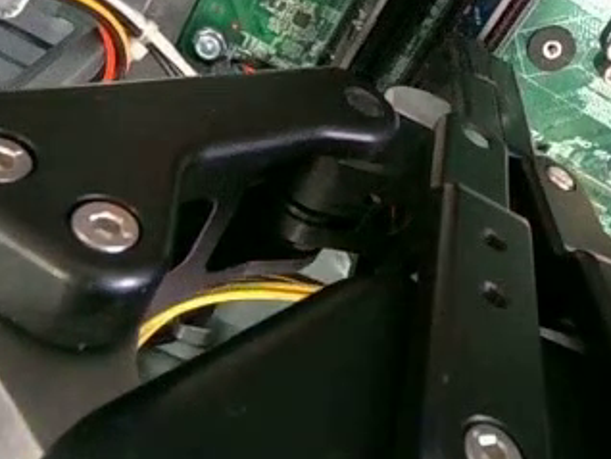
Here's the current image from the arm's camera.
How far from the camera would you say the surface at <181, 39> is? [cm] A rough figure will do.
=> Its depth is about 19 centimetres.
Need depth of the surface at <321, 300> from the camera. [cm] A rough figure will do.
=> About 9 centimetres.
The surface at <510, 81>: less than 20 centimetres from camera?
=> yes
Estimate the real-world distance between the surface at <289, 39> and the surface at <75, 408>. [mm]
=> Roughly 132 millimetres in a straight line.
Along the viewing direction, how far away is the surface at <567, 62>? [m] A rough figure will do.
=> The camera is 0.18 metres from the surface at <567, 62>.
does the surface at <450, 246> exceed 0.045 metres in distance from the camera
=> yes
